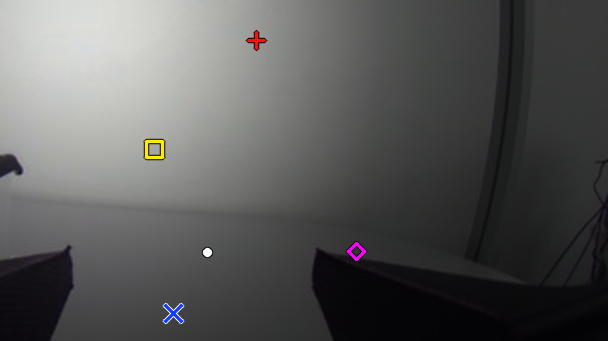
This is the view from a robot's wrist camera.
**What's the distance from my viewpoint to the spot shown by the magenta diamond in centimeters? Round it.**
It's about 70 centimeters away.

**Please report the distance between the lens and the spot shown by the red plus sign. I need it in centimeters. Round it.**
Looks like 75 centimeters.

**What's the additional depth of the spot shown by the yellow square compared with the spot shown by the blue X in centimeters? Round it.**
My estimate is 32 centimeters.

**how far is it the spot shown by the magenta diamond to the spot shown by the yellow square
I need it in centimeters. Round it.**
approx 42 centimeters

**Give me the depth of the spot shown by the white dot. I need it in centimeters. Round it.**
I'd estimate 61 centimeters.

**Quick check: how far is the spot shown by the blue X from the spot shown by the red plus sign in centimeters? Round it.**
Somewhere around 52 centimeters.

